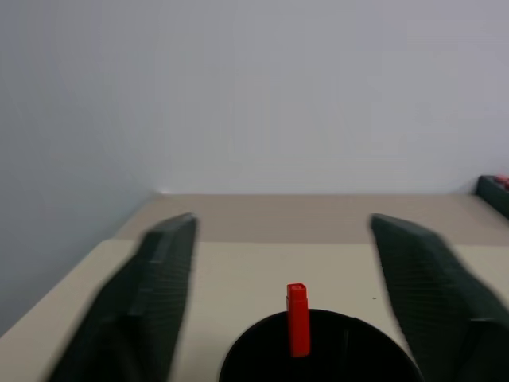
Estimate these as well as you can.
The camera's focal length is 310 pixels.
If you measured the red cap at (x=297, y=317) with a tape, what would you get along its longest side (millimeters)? Roughly 37 millimeters
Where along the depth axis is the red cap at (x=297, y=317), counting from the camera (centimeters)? Roughly 14.8 centimeters
